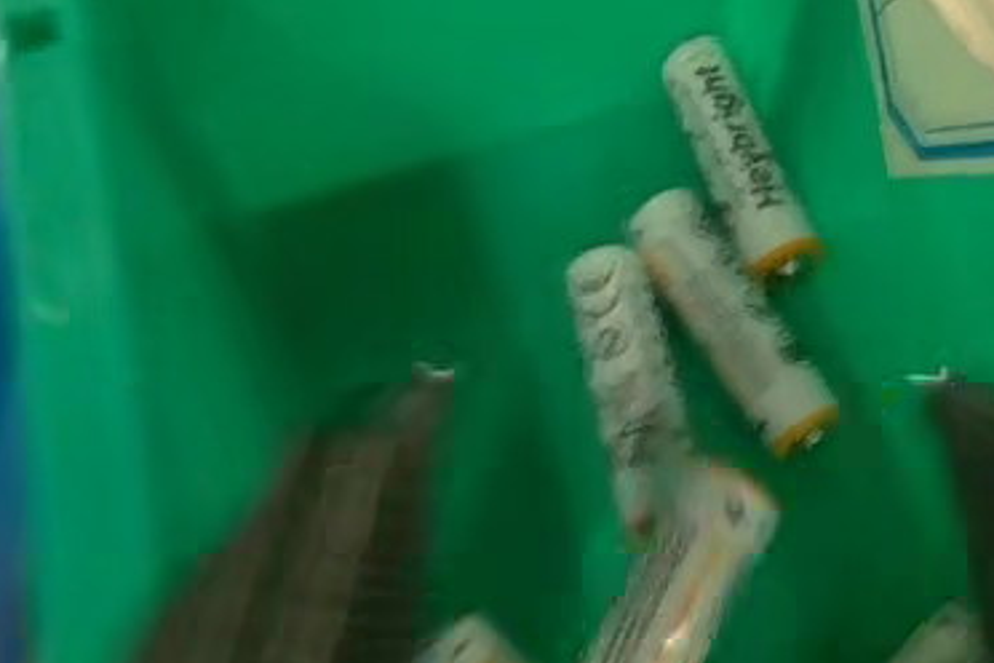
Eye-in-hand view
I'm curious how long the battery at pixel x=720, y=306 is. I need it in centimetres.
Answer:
The maximum extent of the battery at pixel x=720, y=306 is roughly 5.6 cm.
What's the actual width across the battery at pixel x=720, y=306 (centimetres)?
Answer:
Side to side, the width of the battery at pixel x=720, y=306 is about 1.4 cm.
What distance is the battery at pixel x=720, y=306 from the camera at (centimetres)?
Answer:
The range from the camera to the battery at pixel x=720, y=306 is 19.4 cm.
